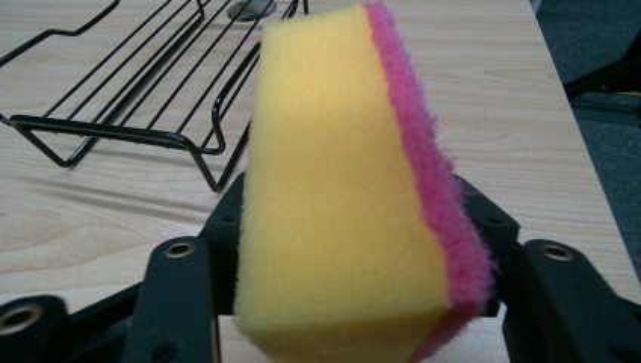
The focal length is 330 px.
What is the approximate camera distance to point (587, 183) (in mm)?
166

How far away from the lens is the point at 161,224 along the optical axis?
17.6 cm

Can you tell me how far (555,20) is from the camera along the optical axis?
1367mm

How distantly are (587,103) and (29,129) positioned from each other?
1360 millimetres

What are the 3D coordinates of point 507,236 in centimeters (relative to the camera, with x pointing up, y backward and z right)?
(-1.3, -7.5, 4.3)

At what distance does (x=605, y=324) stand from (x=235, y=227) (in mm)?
70

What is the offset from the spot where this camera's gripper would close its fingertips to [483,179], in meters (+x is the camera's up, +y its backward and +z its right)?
(0.008, -0.062, 0.078)

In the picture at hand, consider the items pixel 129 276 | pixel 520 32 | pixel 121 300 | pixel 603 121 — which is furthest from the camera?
pixel 603 121

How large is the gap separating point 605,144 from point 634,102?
214 mm

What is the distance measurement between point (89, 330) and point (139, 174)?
155mm

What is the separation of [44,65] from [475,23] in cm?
37.5

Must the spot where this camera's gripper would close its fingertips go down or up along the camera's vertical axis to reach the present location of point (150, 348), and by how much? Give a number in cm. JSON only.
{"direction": "down", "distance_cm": 1.7}

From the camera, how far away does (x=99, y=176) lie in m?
0.201

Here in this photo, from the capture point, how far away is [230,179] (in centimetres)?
18.8

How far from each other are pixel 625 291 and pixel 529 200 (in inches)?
1.99

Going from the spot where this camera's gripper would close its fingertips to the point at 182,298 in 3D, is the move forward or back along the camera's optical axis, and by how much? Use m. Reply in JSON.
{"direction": "back", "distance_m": 0.057}

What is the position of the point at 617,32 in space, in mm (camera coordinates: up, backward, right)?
(582, -1282, 1165)

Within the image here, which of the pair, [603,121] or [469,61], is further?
[603,121]

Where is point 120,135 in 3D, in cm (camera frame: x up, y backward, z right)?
(2.2, -15.6, -9.6)

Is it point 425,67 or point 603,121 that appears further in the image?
point 603,121

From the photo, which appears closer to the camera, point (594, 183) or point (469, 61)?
point (594, 183)

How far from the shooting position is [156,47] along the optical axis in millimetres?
292

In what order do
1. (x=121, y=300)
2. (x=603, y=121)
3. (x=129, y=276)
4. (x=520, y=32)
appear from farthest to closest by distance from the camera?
1. (x=603, y=121)
2. (x=520, y=32)
3. (x=129, y=276)
4. (x=121, y=300)

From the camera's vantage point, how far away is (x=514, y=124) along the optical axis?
0.196 meters

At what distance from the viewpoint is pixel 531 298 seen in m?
0.063

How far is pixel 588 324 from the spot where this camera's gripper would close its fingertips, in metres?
0.072

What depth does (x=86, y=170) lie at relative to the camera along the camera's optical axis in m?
0.205
